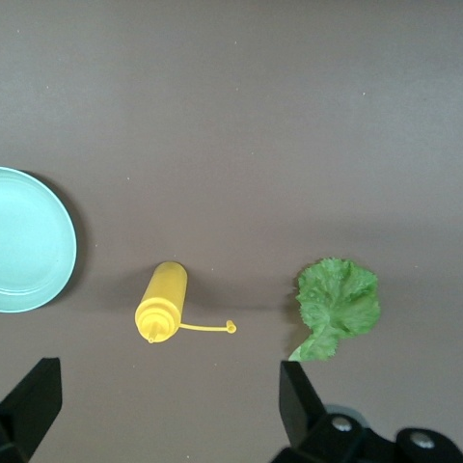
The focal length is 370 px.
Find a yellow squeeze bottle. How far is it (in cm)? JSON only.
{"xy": [160, 309], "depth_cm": 37.2}
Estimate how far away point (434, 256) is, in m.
0.508
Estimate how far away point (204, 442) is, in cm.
58.1
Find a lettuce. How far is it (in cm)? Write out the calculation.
Position in the image: (338, 298)
Opposite edges: (332, 355), (343, 260)
Size in the image = sqrt((343 - 332)^2 + (355 - 260)^2) = 96 px
True size: about 13.7 cm
Distance = focal length * true size / size in the image = 370 * 13.7 / 96 = 52.8 cm
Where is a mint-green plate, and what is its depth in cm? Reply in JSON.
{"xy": [1, 235], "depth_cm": 50.2}
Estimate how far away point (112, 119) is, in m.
0.473
